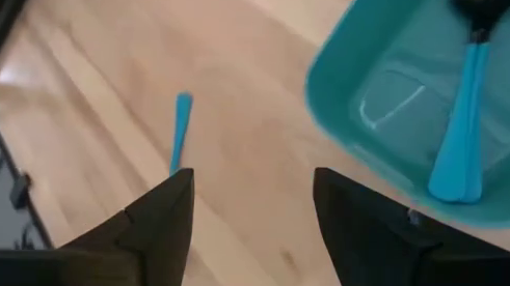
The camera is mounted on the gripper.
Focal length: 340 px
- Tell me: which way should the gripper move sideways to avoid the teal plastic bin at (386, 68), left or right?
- Left.
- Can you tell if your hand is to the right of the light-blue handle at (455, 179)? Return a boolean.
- False
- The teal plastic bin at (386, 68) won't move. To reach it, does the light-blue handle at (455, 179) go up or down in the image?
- Up.
